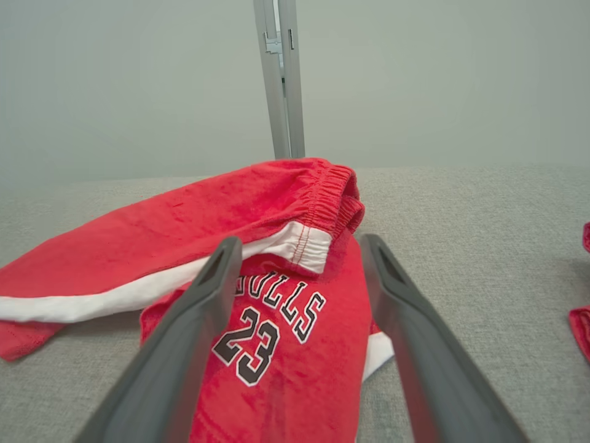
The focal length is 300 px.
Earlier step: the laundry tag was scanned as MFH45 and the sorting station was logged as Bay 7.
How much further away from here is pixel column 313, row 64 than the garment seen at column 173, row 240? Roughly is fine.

approximately 34 centimetres

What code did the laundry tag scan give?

The laundry tag was scanned as MFH45.

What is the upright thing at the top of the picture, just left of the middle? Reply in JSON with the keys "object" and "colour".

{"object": "metal post", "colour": "silver-grey"}

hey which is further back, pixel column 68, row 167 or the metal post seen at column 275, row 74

pixel column 68, row 167

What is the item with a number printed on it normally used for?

Wearing as clothing

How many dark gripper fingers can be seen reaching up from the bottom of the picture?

Two

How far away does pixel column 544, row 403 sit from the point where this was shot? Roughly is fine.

approximately 13 centimetres

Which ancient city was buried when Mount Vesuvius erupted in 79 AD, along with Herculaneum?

Pompeii was buried by the eruption of Mount Vesuvius in 79 AD.

